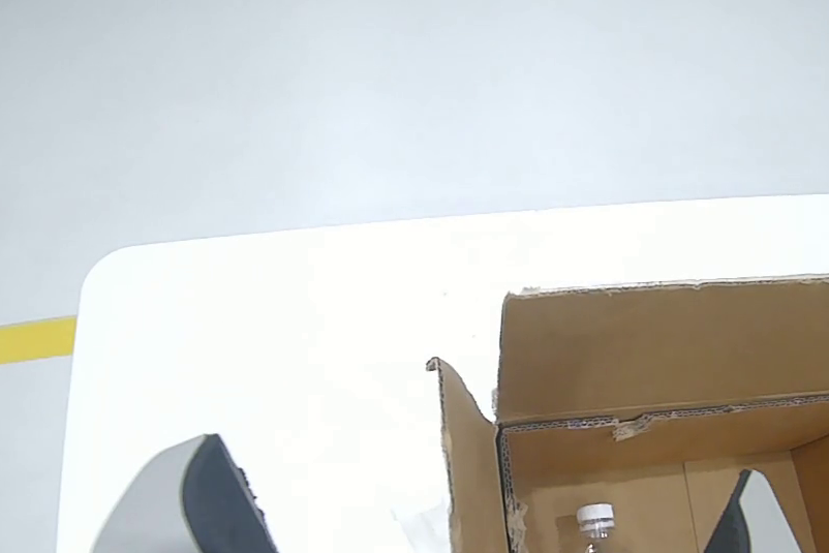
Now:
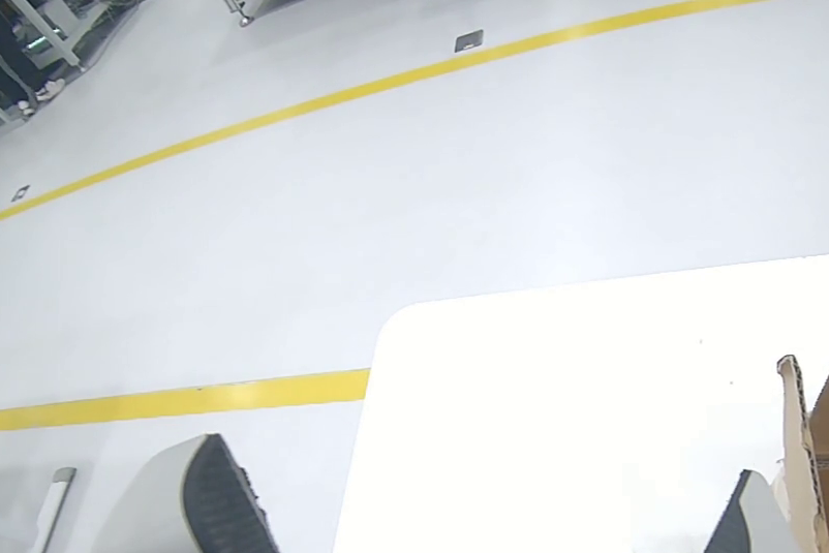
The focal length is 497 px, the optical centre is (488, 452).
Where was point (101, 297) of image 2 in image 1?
out of view
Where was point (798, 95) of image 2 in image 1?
[561, 26]
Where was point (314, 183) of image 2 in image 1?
[11, 72]
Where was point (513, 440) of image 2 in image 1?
[259, 407]
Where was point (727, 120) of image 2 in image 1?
[495, 43]
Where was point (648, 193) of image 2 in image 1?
[419, 116]
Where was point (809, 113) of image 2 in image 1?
[571, 46]
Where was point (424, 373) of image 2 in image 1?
[147, 334]
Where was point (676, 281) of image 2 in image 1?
[420, 230]
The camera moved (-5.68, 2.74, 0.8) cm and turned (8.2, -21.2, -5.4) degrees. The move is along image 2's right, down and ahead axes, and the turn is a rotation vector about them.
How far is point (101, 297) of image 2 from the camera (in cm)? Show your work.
In image 1: out of view, so can't triangulate
Depth ≈ 193.0 cm
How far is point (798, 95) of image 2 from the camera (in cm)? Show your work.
In image 1: (561, 26)
Lens distortion: too large to triangulate
Depth ≈ 138.2 cm
